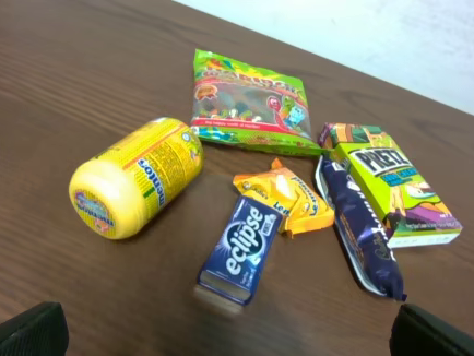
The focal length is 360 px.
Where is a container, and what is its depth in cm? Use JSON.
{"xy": [128, 181], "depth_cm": 22.2}
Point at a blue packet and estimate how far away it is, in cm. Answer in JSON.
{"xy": [232, 268], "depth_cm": 23.6}
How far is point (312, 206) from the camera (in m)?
0.289
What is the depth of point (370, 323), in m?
0.260
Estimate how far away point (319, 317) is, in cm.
25.3
